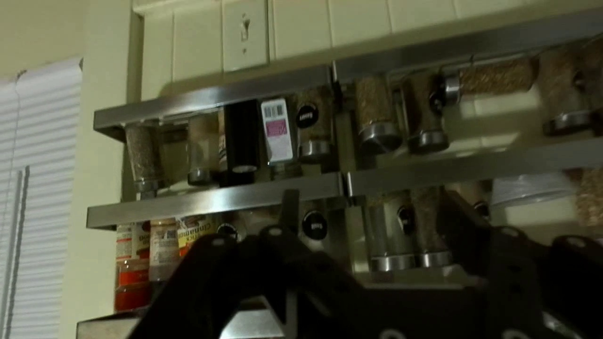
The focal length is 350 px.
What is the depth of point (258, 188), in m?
0.36
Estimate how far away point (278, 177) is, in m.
0.41
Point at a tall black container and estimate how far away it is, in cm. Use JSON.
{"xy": [242, 137], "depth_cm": 39.6}
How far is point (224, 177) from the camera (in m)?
0.42
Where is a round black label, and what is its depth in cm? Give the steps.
Location: (315, 225)
Opposite edges: (314, 210), (314, 239)
Size in pixels = 239 - 210 = 29 px
Real size ≈ 2.9 cm
Depth = focal length × real size / size in pixels = 350 × 2.9 / 29 = 35.0 cm
